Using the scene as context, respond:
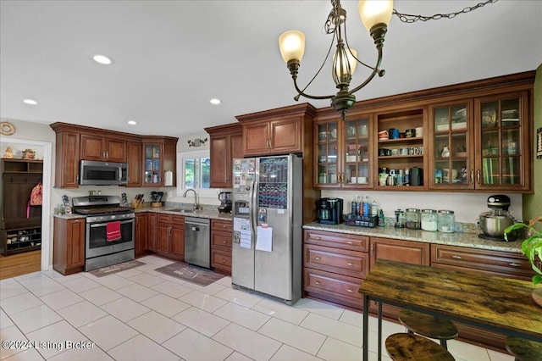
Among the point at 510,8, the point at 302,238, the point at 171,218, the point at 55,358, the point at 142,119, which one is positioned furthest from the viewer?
the point at 171,218

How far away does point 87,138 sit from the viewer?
4250mm

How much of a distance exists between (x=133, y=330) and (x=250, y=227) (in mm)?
1615

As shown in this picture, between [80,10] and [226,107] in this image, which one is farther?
[226,107]

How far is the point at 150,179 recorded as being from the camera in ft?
16.8

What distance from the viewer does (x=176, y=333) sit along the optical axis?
2332 millimetres

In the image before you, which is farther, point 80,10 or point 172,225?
point 172,225

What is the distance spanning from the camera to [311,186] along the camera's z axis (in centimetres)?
330

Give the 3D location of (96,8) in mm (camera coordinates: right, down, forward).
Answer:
(-1028, -1018, 1396)

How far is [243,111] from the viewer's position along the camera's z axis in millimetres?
3332

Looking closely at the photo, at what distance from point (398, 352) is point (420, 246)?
4.72 feet

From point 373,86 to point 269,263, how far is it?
238 centimetres

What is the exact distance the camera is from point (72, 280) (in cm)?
358

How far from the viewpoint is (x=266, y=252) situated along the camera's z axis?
120 inches

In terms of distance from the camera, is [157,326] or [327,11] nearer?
[327,11]

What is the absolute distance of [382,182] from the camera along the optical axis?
2973mm

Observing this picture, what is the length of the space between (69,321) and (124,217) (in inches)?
85.7

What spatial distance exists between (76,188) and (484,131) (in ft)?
20.0

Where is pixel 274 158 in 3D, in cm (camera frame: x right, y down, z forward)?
(5, -29, 300)

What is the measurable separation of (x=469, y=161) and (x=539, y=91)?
0.77 m

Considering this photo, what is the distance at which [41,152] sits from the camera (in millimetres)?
5320

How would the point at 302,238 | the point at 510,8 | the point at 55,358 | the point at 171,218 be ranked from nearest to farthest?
the point at 510,8, the point at 55,358, the point at 302,238, the point at 171,218

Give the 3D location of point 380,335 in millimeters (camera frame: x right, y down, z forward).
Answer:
(668, 942, 1439)
